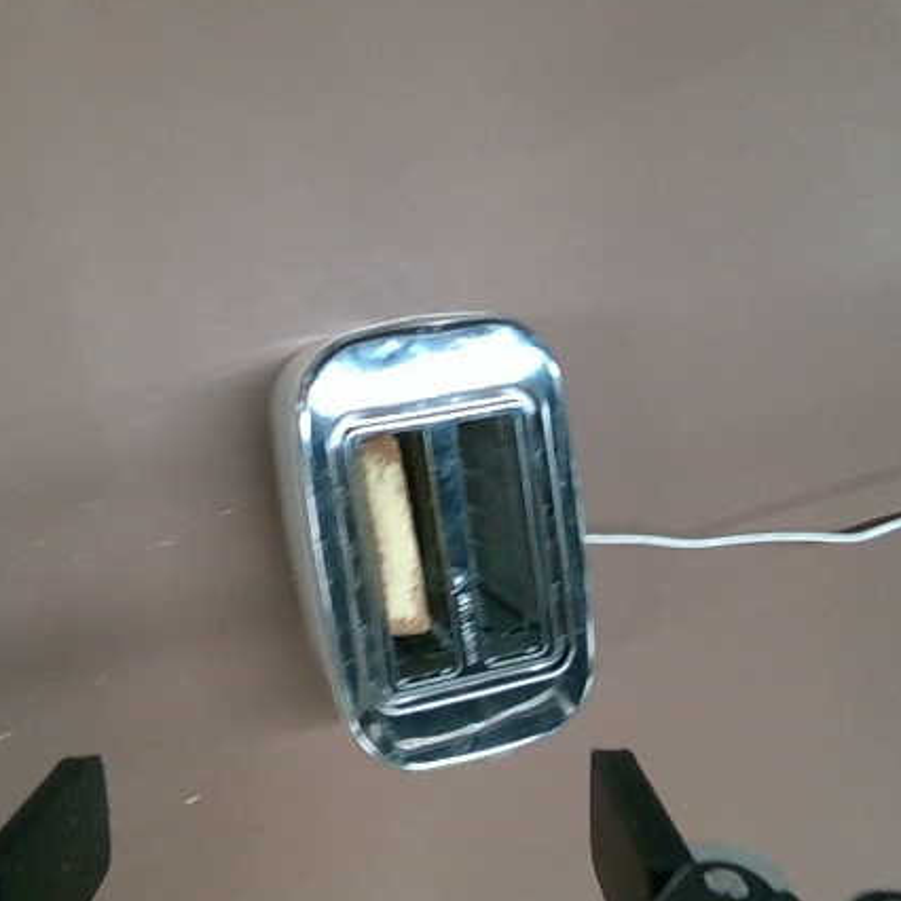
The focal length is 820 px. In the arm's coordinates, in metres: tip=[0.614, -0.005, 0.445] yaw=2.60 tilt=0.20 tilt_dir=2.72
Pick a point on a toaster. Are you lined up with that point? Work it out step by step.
Toaster: pixel (443, 540)
Going straight down, the gripper lands at: (264, 497)
Offset right in the image ≈ 0.089 m
Offset up in the image ≈ -0.006 m
Image right, in the arm's axes = (cos(yaw), sin(yaw)) = (cos(2.60), sin(2.60)) = (-0.857, 0.516)
Image up, in the arm's axes = (-sin(yaw), cos(yaw)) = (-0.516, -0.857)
Move = offset right × image right + offset up × image up = 0.089 × (-0.857, 0.516) + (-0.006) × (-0.516, -0.857) = (-0.073, 0.051) m
New position = tip + move = (0.614, -0.005) + (-0.073, 0.051) = (0.541, 0.046) m
Distance to move = √((-0.073)² + 0.051²) = 0.089 m
Lined up (within 0.02 m)? 0.089 ≥ 0.02, so no
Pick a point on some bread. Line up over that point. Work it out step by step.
Bread: pixel (390, 531)
Going straight down, the gripper lands at: (264, 497)
Offset right in the image ≈ 0.060 m
Offset up in the image ≈ 0.000 m
Image right, in the arm's axes = (cos(yaw), sin(yaw)) = (cos(2.60), sin(2.60)) = (-0.857, 0.516)
Image up, in the arm's axes = (-sin(yaw), cos(yaw)) = (-0.516, -0.857)
Move = offset right × image right + offset up × image up = 0.060 × (-0.857, 0.516) + 0.000 × (-0.516, -0.857) = (-0.051, 0.031) m
New position = tip + move = (0.614, -0.005) + (-0.051, 0.031) = (0.563, 0.026) m
Distance to move = √((-0.051)² + 0.031²) = 0.060 m
Lined up to begin with (within 0.02 m)? 0.060 ≥ 0.02, so no
